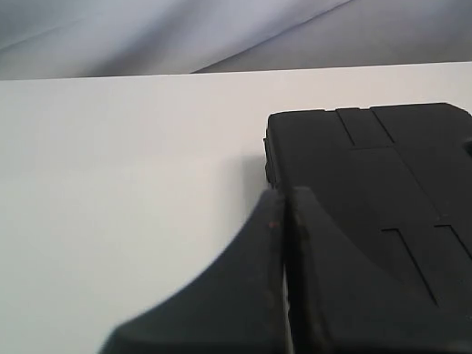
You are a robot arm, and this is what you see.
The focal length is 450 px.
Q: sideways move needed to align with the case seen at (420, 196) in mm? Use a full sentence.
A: The lateral move that lines the hand up with the case seen at (420, 196) is 102 mm right.
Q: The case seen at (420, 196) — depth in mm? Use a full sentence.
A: From the lens, the case seen at (420, 196) is about 337 mm away.
